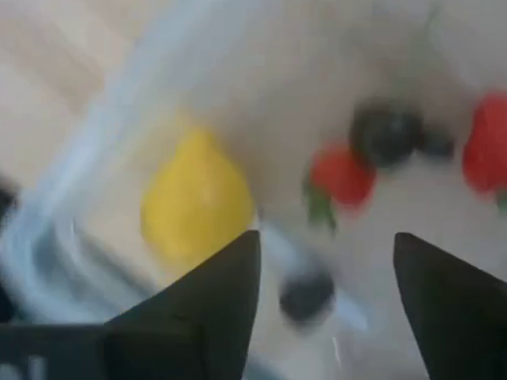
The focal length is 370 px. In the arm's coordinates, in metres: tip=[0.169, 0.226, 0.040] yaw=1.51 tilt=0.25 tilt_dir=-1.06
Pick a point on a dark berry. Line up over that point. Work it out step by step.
Dark berry: at (388, 131)
Spot straight below the gripper: (349, 181)
Offset right in the image ≈ 0.013 m
Offset up in the image ≈ 0.021 m
Image right, in the arm's axes = (cos(yaw), sin(yaw)) = (cos(1.51), sin(1.51)) = (0.061, 0.998)
Image up, in the arm's axes = (-sin(yaw), cos(yaw)) = (-0.998, 0.061)
Move = offset right × image right + offset up × image up = 0.013 × (0.061, 0.998) + 0.021 × (-0.998, 0.061) = (-0.020, 0.014) m
Target = tip + move = (0.169, 0.226) + (-0.020, 0.014) = (0.149, 0.240) m
Distance to move = √((-0.020)² + 0.014²) = 0.024 m
Already lined up (within 0.02 m)? 0.024 ≥ 0.02, so no
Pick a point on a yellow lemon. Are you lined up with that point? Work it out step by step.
Yellow lemon: at (197, 201)
Spot straight below the gripper: (349, 181)
Offset right in the image ≈ -0.054 m
Offset up in the image ≈ -0.002 m
Image right, in the arm's axes = (cos(yaw), sin(yaw)) = (cos(1.51), sin(1.51)) = (0.061, 0.998)
Image up, in the arm's axes = (-sin(yaw), cos(yaw)) = (-0.998, 0.061)
Move = offset right × image right + offset up × image up = -0.054 × (0.061, 0.998) + (-0.002) × (-0.998, 0.061) = (-0.001, -0.054) m
Target = tip + move = (0.169, 0.226) + (-0.001, -0.054) = (0.168, 0.172) m
Distance to move = √((-0.001)² + (-0.054)²) = 0.054 m
Lined up (within 0.02 m)? 0.054 ≥ 0.02, so no
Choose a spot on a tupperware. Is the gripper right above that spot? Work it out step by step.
Tupperware: at (66, 184)
Spot straight below the gripper: (349, 181)
Offset right in the image ≈ -0.141 m
Offset up in the image ≈ -0.020 m
Image right, in the arm's axes = (cos(yaw), sin(yaw)) = (cos(1.51), sin(1.51)) = (0.061, 0.998)
Image up, in the arm's axes = (-sin(yaw), cos(yaw)) = (-0.998, 0.061)
Move = offset right × image right + offset up × image up = -0.141 × (0.061, 0.998) + (-0.020) × (-0.998, 0.061) = (0.011, -0.142) m
Target = tip + move = (0.169, 0.226) + (0.011, -0.142) = (0.180, 0.084) m
Distance to move = √(0.011² + (-0.142)²) = 0.142 m
Lined up (within 0.02 m)? 0.142 ≥ 0.02, so no
